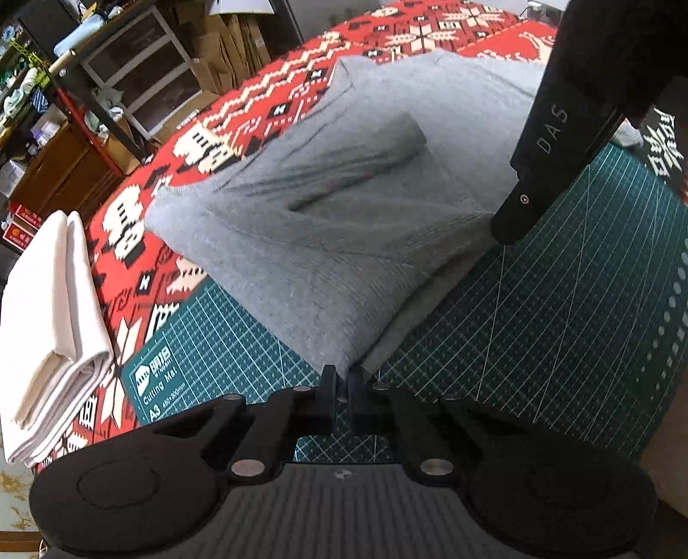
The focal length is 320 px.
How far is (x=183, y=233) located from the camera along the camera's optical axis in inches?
8.84

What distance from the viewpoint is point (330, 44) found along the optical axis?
34.1 cm

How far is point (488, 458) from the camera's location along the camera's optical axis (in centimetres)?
5.9

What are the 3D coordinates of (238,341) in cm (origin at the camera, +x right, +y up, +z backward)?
(-7.0, -2.8, -20.3)

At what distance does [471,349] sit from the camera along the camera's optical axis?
0.167m

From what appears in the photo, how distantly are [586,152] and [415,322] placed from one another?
0.128m

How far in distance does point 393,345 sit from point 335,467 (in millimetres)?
121

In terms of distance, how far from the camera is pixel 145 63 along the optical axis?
3.410 feet

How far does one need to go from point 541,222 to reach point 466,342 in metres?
0.100

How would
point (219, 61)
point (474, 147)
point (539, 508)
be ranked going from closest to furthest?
point (539, 508)
point (474, 147)
point (219, 61)

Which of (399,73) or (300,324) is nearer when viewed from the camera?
(300,324)

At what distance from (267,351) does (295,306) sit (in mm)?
37

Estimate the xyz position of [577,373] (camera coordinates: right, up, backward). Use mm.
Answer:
(134, -42, -144)

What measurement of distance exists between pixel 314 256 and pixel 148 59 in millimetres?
1750

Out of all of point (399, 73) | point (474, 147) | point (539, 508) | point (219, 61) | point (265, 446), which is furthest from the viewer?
point (219, 61)

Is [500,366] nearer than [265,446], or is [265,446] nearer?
[265,446]

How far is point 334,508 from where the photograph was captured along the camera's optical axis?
0.049 metres

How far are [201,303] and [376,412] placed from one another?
0.176 meters

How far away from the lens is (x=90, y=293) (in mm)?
244

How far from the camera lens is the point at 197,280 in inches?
9.27

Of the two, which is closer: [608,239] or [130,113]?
[608,239]

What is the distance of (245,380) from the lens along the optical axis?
7.55 inches

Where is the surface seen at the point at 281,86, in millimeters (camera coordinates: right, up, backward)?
(-76, 258, -321)
